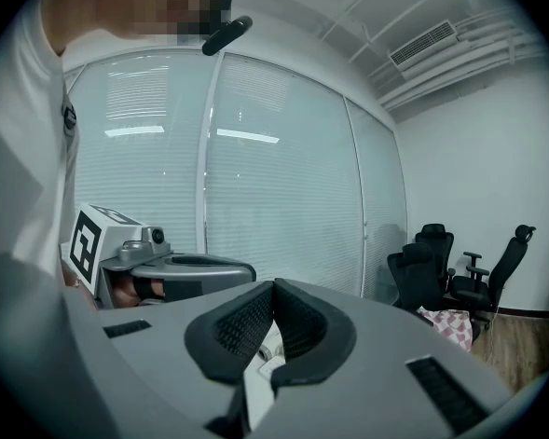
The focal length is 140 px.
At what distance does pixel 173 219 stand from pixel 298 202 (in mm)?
619

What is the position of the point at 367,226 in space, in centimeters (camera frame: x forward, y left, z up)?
(101.0, -75.2, -6.9)

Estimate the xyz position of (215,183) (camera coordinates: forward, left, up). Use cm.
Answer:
(59.9, 26.8, 16.3)

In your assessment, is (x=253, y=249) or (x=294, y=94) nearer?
(x=253, y=249)

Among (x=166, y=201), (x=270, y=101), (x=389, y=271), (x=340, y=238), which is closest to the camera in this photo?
(x=166, y=201)

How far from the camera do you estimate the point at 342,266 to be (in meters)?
0.906

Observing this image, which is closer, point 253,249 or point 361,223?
point 253,249

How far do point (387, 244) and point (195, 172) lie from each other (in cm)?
166.9

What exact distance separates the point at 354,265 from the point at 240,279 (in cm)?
109.6

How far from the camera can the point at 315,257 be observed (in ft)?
2.659

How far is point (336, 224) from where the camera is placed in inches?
34.59

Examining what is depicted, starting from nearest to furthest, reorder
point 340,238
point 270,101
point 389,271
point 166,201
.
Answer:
point 166,201
point 270,101
point 340,238
point 389,271

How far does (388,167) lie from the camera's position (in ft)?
4.032

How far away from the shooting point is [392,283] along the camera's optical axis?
4.209 feet

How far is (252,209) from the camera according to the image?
66.6 cm

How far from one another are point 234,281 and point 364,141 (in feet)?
4.928

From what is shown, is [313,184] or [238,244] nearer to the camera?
[238,244]

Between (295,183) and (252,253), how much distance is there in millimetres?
440

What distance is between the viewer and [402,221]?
1.351 meters

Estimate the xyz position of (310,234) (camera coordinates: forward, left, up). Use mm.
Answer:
(797, -210, -88)

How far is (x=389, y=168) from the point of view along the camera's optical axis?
48.69 inches

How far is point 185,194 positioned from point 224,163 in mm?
223

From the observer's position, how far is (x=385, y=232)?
1.150 metres
